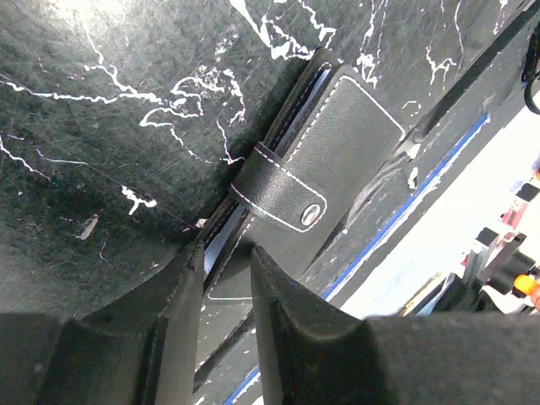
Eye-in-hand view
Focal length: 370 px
Q: Tell me how far into the scene pixel (34, 229) sits, measured from the camera. (in cm) Just the number.
A: 9.7
Q: depth from camera for pixel (455, 217)
(in cm) Just the number.
A: 46.7
Q: Estimate depth: pixel (218, 58). (in cm) Just the number.
A: 10.8
